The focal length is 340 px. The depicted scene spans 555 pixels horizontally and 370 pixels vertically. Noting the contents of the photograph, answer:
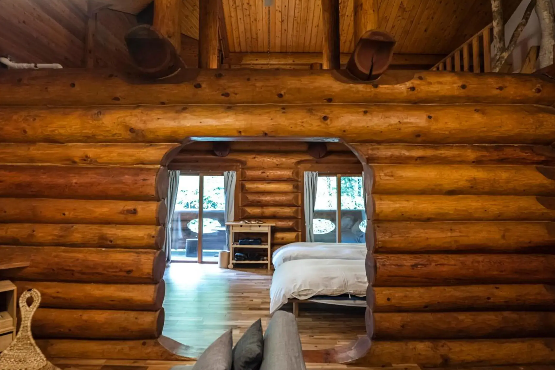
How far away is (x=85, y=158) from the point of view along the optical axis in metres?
3.51

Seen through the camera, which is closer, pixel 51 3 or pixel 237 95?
pixel 237 95

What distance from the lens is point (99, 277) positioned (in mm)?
3467

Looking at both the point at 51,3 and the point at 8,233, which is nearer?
the point at 8,233

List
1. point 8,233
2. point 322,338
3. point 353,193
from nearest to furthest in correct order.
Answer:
1. point 8,233
2. point 322,338
3. point 353,193

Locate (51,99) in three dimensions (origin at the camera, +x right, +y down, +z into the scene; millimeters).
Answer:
(-2374, -900, 3510)

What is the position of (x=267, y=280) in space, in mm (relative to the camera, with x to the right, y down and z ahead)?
(-200, 1881, 6946)

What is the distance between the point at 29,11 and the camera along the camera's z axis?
4233 mm

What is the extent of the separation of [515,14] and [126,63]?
6.54 m

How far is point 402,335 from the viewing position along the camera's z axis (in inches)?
139

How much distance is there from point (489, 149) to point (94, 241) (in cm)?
416

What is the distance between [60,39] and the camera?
15.8 feet

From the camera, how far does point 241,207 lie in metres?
8.07

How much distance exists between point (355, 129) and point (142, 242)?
2452 mm

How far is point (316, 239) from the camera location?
896 cm

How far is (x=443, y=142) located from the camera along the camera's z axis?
3591mm

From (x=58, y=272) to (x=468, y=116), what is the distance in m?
4.44

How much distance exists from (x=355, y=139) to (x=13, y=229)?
3.62m

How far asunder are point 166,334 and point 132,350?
89cm

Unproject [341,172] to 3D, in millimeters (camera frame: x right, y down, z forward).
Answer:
(1522, -307, 8175)

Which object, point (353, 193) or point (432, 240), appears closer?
point (432, 240)

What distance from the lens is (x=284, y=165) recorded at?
26.1 ft

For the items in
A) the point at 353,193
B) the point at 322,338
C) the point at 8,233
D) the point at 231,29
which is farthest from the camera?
the point at 353,193
